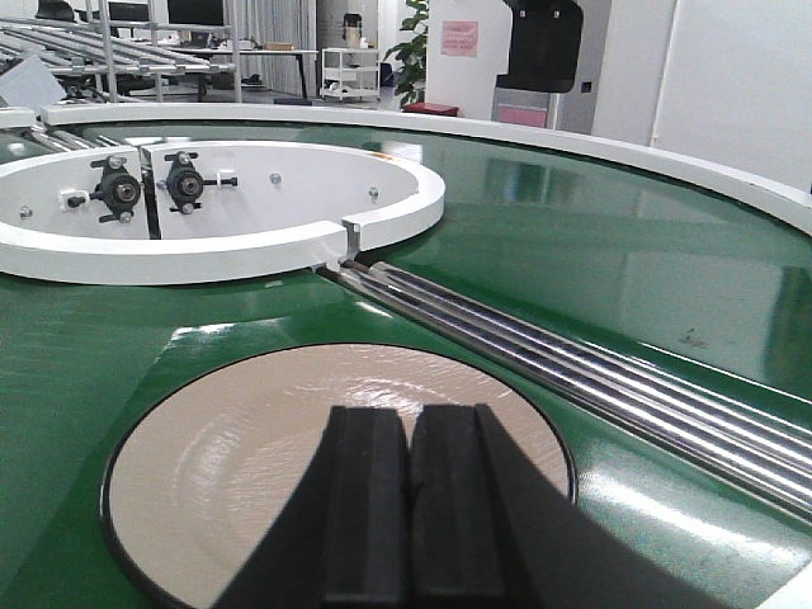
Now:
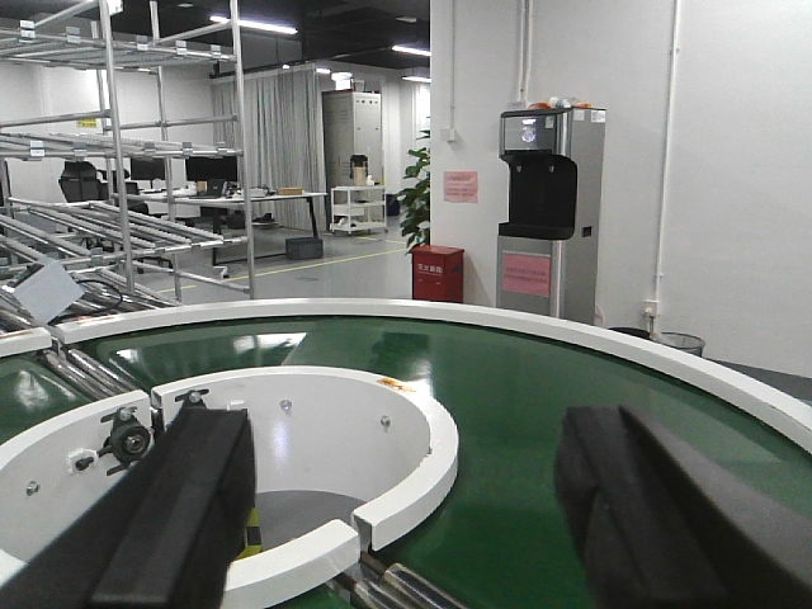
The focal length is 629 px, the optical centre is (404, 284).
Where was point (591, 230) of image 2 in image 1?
[591, 86]
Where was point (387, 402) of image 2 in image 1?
[376, 172]
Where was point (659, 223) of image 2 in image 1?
[660, 82]
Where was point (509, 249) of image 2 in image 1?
[505, 102]
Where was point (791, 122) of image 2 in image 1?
out of view
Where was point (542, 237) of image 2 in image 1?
[540, 90]
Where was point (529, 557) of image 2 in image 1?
[507, 264]
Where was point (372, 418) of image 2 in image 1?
[361, 190]
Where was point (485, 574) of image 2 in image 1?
[465, 271]
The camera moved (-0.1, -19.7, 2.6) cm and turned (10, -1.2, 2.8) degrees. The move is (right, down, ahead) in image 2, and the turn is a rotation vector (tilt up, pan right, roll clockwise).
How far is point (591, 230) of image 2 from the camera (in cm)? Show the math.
Same point in image 1: (591, 86)
Lens distortion: small
Corrected for the turn = (591, 86) rotated by (-10, 1.2, -2.8) degrees = (591, 192)
Parallax in y = 192 - 230 = -38 px
Pixels from centre = 192 - 284 = -92 px
Depth = (focal length × move down - pixels from centre × move ahead) / parallax = (629 × (-19.7) - (-92) × 2.6) / (-38) = (-12391.3 - (-239.2)) / (-38) = -12152.1 / (-38) = 319.8 cm
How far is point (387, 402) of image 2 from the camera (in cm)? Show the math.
Same point in image 1: (376, 172)
Lens distortion: small
Corrected for the turn = (376, 172) rotated by (-10, 1.2, -2.8) degrees = (387, 284)
Parallax in y = 284 - 402 = -118 px
Pixels from centre = 284 - 284 = 0 px
Depth = (focal length × move down - pixels from centre × move ahead) / parallax = (629 × (-19.7) - 0 × 2.6) / (-118) = (-12391.3 - 0) / (-118) = -12391.3 / (-118) = 105.0 cm
